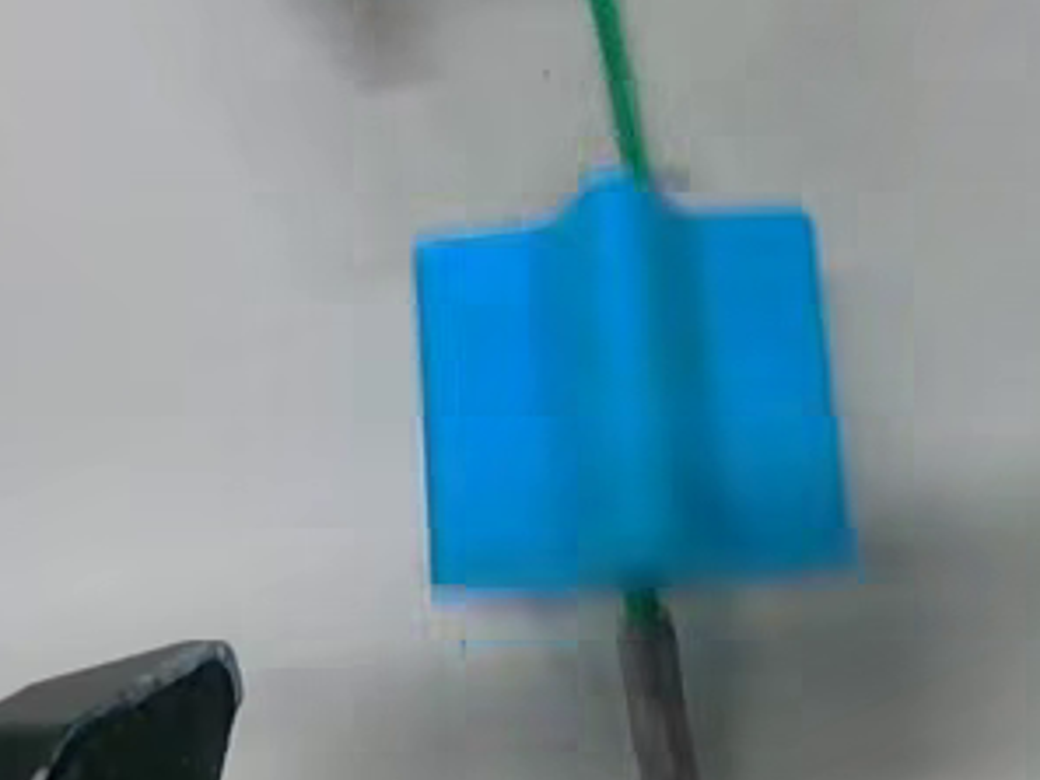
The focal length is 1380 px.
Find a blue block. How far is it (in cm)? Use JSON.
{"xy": [628, 393], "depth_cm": 10.4}
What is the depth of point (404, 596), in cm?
12.7
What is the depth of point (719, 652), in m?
0.125
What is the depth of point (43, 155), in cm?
13.6
